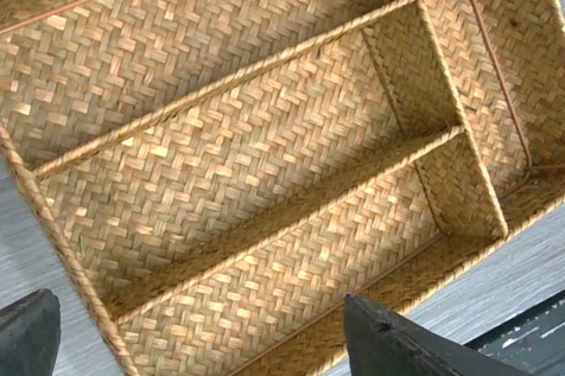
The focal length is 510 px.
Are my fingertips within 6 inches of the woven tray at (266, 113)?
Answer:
no
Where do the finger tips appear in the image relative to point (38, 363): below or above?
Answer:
above
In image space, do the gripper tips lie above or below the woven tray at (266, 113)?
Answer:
below
